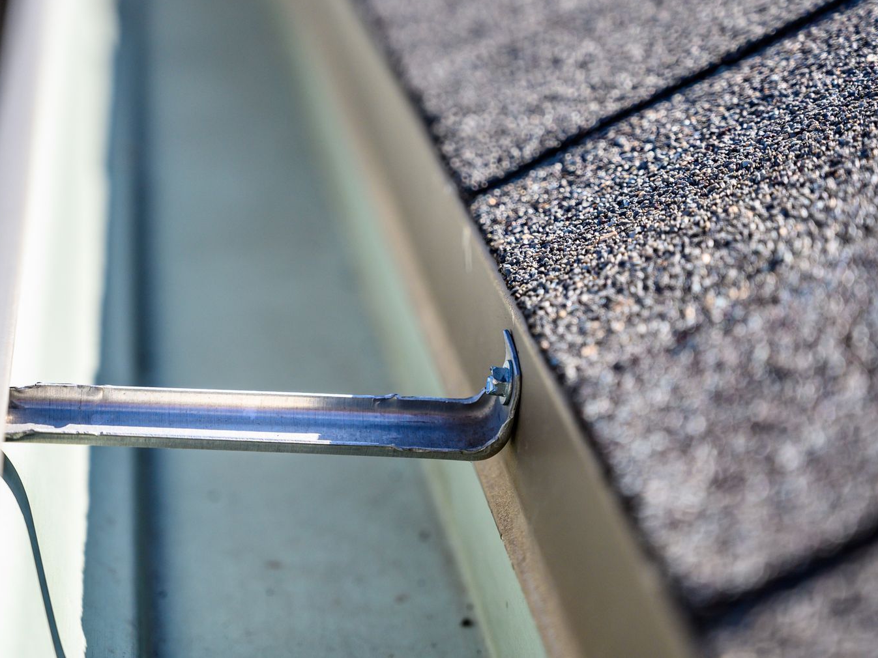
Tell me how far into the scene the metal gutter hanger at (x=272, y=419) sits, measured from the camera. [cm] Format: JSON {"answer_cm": 29.3}
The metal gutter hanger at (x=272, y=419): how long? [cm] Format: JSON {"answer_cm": 11.8}
